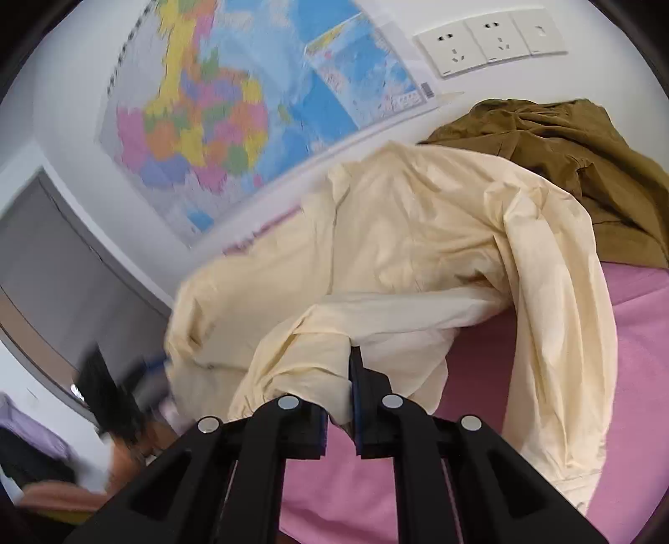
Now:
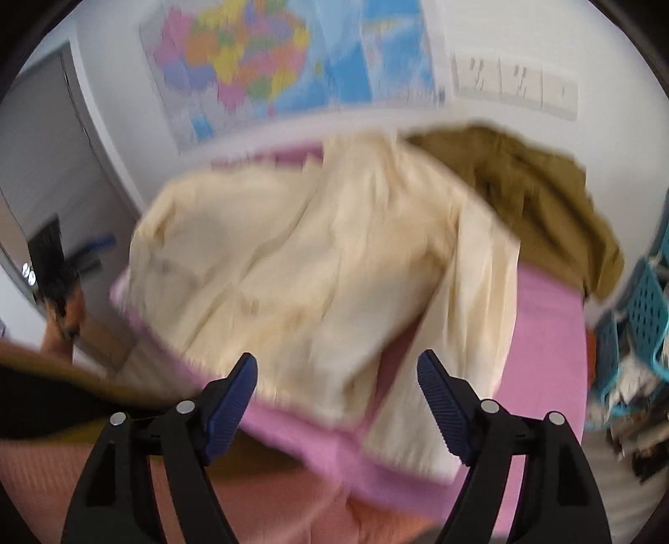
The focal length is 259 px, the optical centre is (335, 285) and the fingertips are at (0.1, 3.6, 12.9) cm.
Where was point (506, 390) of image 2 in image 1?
[621, 452]
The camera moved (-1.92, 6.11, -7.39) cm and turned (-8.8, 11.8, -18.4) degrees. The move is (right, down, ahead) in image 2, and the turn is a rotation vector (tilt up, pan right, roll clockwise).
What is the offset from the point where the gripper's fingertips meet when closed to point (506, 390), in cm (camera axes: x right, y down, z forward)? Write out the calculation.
Match in image 1: (621, 452)
Lens distortion: too large to triangulate
Depth by eye ≈ 19.4 cm
Right of the camera ≈ 16.6 cm
Down from the camera ≈ 10.1 cm
From the fingertips = (right, down, depth) − fingertips = (16.6, 10.1, 19.4) − (0.1, 3.6, 12.9) = (16.5, 6.5, 6.5) cm
Between the fingers? no
